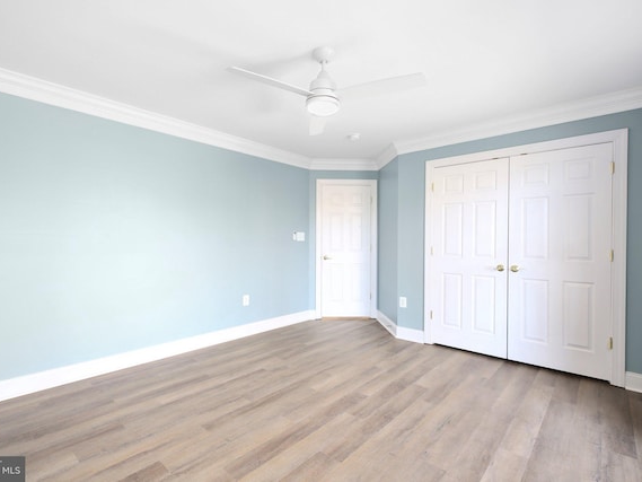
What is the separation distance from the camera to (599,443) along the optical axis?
80.4 inches

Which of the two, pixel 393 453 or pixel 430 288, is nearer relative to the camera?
pixel 393 453

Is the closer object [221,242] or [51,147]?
[51,147]

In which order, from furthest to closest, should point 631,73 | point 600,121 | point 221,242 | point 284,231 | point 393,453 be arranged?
point 284,231 → point 221,242 → point 600,121 → point 631,73 → point 393,453

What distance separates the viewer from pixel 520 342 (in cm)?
330

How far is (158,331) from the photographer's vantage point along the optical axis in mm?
3253

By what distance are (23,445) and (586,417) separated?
3629mm

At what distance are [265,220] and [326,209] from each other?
1073 millimetres

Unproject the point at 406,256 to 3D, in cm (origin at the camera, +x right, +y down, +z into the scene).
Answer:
(106, 20, 408)

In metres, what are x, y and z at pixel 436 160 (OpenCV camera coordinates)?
(1.33, -0.94, 3.84)

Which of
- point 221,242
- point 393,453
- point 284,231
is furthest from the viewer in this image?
point 284,231

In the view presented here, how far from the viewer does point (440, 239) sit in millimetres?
3810

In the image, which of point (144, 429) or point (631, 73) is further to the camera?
point (631, 73)

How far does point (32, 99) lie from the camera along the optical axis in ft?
8.16

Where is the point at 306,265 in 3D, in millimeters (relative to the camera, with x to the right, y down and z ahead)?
(-234, 376, 4916)

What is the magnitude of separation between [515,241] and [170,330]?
3.65 metres

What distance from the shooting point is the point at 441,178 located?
3.80 metres

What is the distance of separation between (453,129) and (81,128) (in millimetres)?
3634

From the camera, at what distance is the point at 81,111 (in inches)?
108

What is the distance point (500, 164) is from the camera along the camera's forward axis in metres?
3.43

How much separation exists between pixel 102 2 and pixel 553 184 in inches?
146

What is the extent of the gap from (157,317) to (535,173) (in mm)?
4010

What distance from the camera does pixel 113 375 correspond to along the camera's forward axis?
9.30 feet
